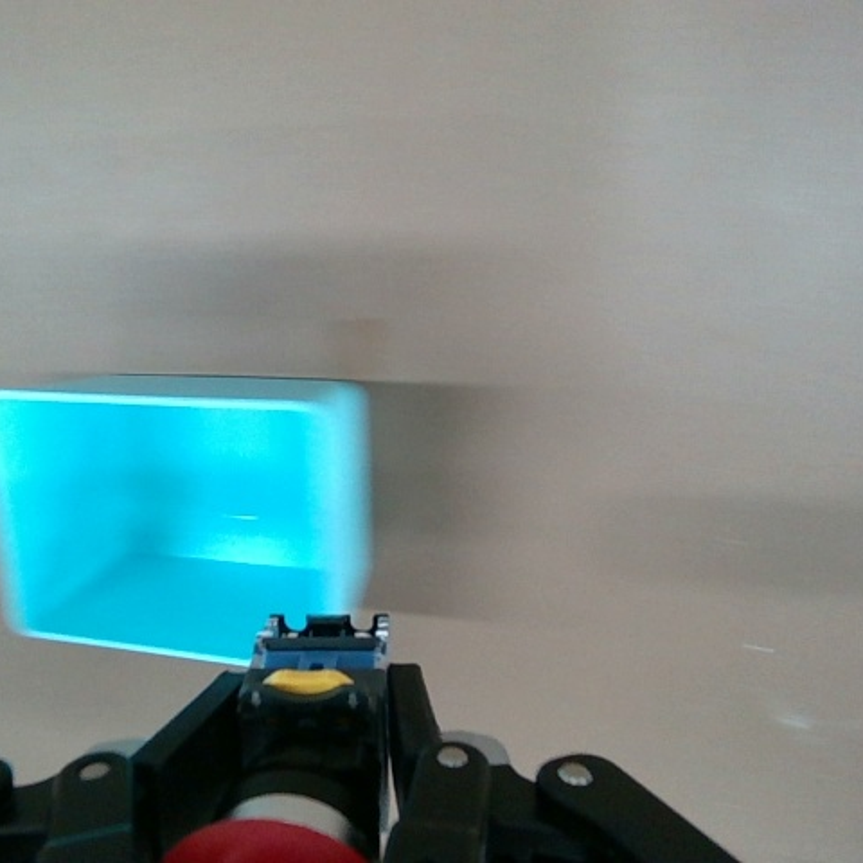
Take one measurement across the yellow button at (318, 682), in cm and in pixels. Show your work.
True span ≈ 1.7 cm
Edges: (265, 682), (353, 682)
Apparent span = 353 − 265 = 88 px
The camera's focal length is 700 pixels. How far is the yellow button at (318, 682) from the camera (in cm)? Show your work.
Distance from the camera = focal length × true span / apparent span = 700 × 1.7 / 88 = 13.5 cm
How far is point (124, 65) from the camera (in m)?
0.298
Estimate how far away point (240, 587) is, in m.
0.331
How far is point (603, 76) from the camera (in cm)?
25.7
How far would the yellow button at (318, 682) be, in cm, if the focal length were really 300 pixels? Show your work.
Distance from the camera = focal length × true span / apparent span = 300 × 1.7 / 88 = 5.8 cm
